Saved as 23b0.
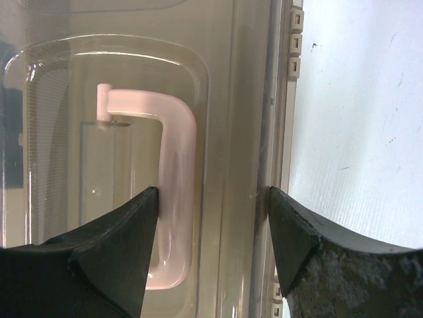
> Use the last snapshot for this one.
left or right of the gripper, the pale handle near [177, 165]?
left
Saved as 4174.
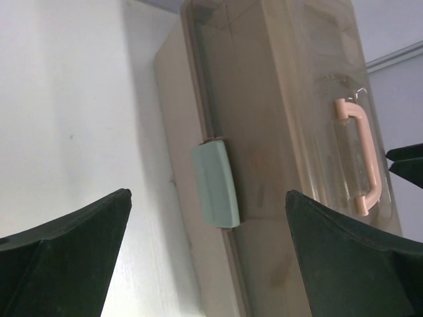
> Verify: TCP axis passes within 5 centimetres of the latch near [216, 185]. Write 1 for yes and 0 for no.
0
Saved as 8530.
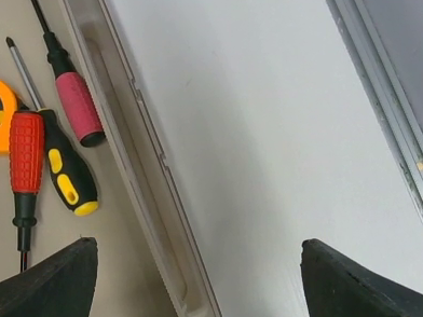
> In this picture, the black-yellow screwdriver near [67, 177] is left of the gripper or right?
left
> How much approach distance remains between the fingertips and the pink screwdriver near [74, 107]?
15.7 centimetres
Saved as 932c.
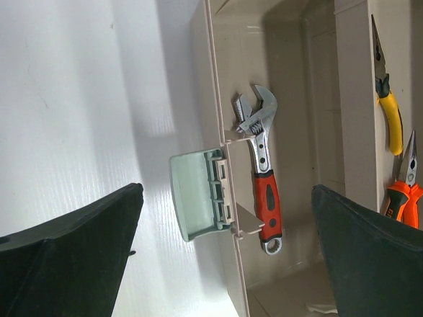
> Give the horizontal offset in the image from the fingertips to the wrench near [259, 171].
right by 4.2 centimetres
